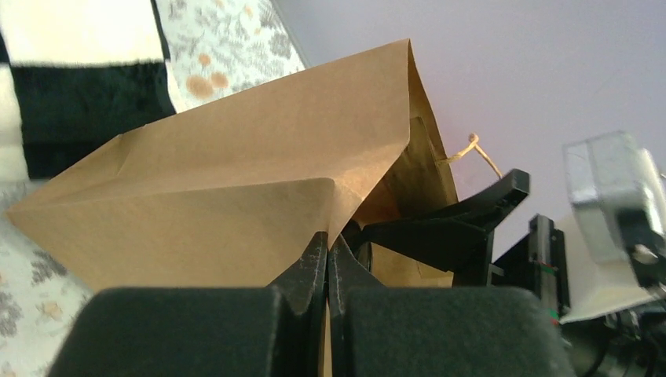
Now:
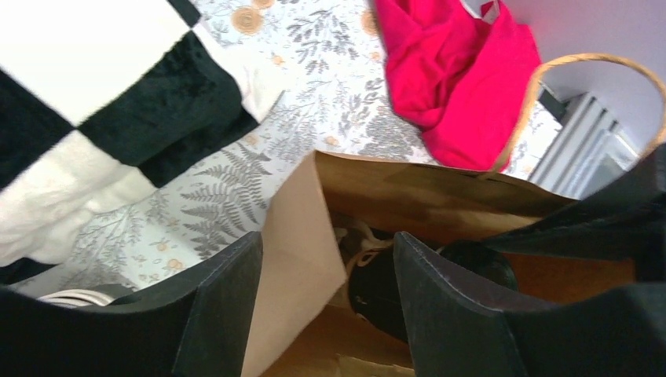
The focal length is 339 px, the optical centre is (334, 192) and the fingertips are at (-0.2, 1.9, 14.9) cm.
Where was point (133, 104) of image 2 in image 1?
[83, 81]
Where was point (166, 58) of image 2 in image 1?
[136, 66]
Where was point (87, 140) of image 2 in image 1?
[10, 82]
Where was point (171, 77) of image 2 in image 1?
[131, 81]
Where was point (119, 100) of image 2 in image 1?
[73, 70]
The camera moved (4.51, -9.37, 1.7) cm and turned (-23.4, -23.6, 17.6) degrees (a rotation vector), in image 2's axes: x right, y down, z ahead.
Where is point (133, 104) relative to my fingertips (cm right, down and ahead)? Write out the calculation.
In image 1: (83, 81)
Lens distortion: small
Corrected for the turn = (83, 81) rotated by (23.4, 23.6, -17.6) degrees = (192, 8)
Parallax in y = 8 − 104 = -96 px
Pixels from centre = 8 − 192 = -184 px
Depth = (focal length × move down − pixels from centre × move ahead) ÷ parallax = (339 × (-9.37) − (-184) × 1.7) ÷ (-96) = (-3176.43 − (-312.8)) ÷ (-96) = -2863.63 ÷ (-96) = 29.8 cm
Right of the camera ≈ -17.9 cm
Down from the camera ≈ -7.9 cm
From the fingertips = (right, down, depth) − fingertips = (-17.9, -7.9, 29.8) − (-0.2, 1.9, 14.9) = (-17.7, -9.8, 14.9) cm
Between the fingers? no
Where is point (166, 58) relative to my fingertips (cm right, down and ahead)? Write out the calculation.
In image 1: (136, 66)
Lens distortion: small
Corrected for the turn = (136, 66) rotated by (23.4, 23.6, -17.6) degrees = (222, -32)
Parallax in y = -32 − 58 = -90 px
Pixels from centre = -32 − 192 = -224 px
Depth = (focal length × move down − pixels from centre × move ahead) ÷ parallax = (339 × (-9.37) − (-224) × 1.7) ÷ (-90) = (-3176.43 − (-380.8)) ÷ (-90) = -2795.63 ÷ (-90) = 31.1 cm
Right of the camera ≈ -15.7 cm
Down from the camera ≈ -12.4 cm
From the fingertips = (right, down, depth) − fingertips = (-15.7, -12.4, 31.1) − (-0.2, 1.9, 14.9) = (-15.5, -14.3, 16.2) cm
Between the fingers? no
